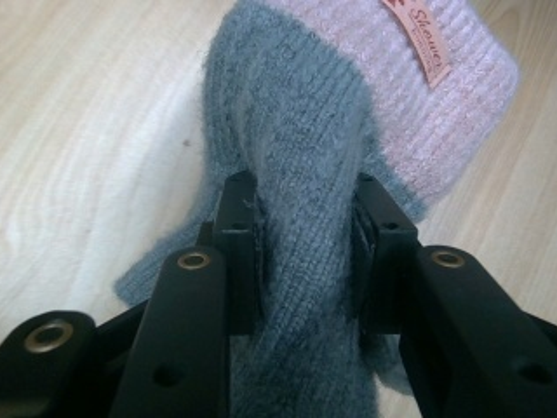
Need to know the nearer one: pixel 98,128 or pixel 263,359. Pixel 263,359.
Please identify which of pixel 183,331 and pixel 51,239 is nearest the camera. Pixel 183,331.
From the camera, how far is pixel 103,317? About 16.6 cm.
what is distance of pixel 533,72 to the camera About 21.1 cm.
